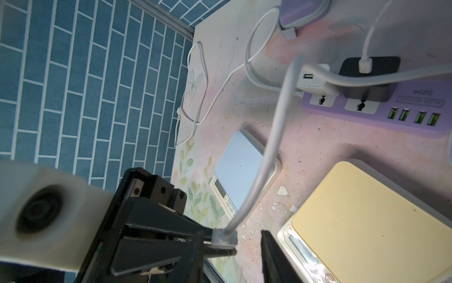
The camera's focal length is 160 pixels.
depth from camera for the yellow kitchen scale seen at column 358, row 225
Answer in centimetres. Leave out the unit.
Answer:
20
